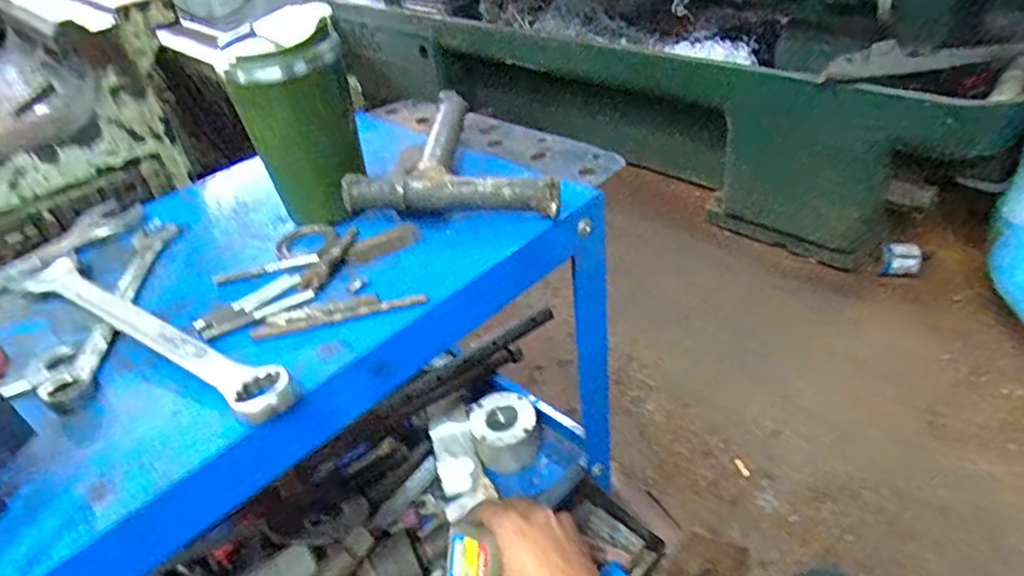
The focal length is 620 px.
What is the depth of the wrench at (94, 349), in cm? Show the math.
Edges: (176, 224), (49, 406)
True span across the view ≈ 16.1 cm
Span in the image = √((176 - 49)² + (406 - 224)²) = 222 px
Distance from the camera = focal length × true span / span in the image = 620 × 16.1 / 222 = 45.0 cm
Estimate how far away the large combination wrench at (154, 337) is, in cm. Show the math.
Edges: (33, 275), (290, 407)
True span across the view ≈ 18.9 cm
Span in the image = √((290 - 33)² + (407 - 275)²) = 289 px
Distance from the camera = focal length × true span / span in the image = 620 × 18.9 / 289 = 40.5 cm
